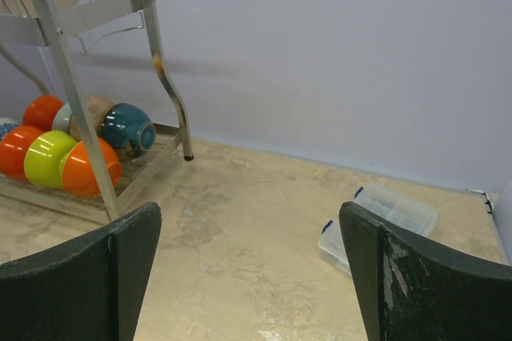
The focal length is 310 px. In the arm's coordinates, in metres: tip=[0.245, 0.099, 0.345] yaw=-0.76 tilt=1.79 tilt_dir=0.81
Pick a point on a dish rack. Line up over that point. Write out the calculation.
Dish rack: at (20, 21)
Spot straight below the gripper: below the image
Error right in the image: about -0.248 m
Error up in the image: about 0.252 m
Image right, in the arm's axes = (cos(yaw), sin(yaw)) = (cos(-0.76), sin(-0.76)) = (0.725, -0.689)
Image up, in the arm's axes = (-sin(yaw), cos(yaw)) = (0.689, 0.725)
Move = error right * image right + error up * image up = -0.248 * (0.725, -0.689) + 0.252 * (0.689, 0.725) = (-0.006, 0.354) m
Goal = tip + move = (0.245, 0.099) + (-0.006, 0.354) = (0.239, 0.453) m
Length of the move = sqrt((-0.006)^2 + 0.354^2) = 0.354 m
Lined up before the move (within 0.02 m)? 0.354 >= 0.02, so no
